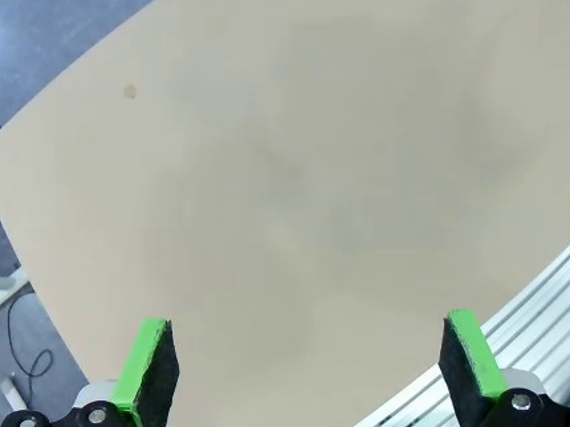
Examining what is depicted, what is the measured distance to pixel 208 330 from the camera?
1.780ft

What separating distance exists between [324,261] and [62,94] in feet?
1.393

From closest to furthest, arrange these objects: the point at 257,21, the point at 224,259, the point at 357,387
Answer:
the point at 357,387 < the point at 224,259 < the point at 257,21

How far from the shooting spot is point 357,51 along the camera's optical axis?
1.881 feet

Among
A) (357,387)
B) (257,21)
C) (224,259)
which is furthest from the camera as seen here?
(257,21)

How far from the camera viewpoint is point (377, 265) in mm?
533

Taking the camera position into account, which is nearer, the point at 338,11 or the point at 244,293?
the point at 244,293

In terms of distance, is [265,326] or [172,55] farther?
[172,55]

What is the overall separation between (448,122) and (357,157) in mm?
120

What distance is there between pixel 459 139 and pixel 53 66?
5.286ft

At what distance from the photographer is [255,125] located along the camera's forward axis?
22.57 inches

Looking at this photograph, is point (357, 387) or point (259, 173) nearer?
point (357, 387)

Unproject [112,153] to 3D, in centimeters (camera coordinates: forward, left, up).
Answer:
(58.9, 22.3, 7.6)

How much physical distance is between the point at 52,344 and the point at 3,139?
3.498 feet

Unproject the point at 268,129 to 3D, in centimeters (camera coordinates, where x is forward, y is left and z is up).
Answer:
(57.0, 2.0, 10.1)

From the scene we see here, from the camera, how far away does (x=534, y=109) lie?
537mm

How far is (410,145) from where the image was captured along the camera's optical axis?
54.8cm

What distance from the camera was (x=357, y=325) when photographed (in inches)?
20.67

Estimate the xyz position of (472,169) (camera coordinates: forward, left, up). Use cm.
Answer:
(53.6, -22.1, 5.1)

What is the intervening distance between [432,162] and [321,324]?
0.744ft

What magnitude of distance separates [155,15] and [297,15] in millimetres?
200

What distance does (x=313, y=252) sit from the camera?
54.3cm

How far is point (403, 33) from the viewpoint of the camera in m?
0.570
